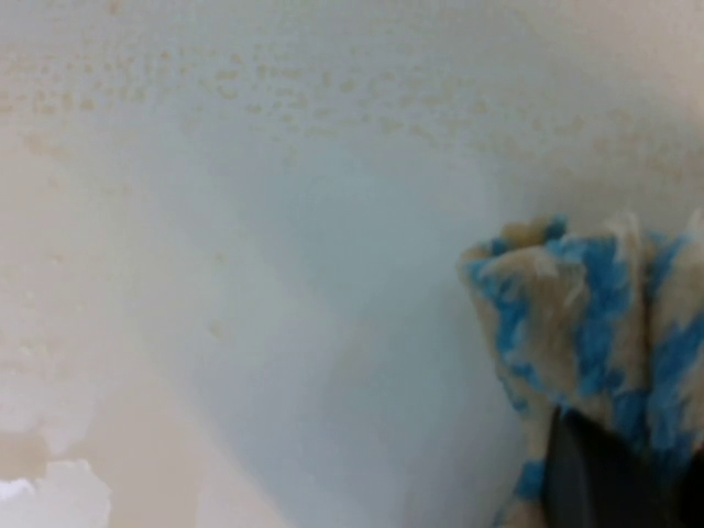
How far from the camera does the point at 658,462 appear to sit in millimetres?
100

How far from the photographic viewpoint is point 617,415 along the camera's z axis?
0.366 ft

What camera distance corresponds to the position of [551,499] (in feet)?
0.386

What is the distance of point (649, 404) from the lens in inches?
4.40

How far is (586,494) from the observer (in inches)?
3.45

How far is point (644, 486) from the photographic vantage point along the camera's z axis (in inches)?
3.41

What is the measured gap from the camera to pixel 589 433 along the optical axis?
0.333 feet

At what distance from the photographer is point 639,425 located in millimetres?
105

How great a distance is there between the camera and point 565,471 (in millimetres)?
106
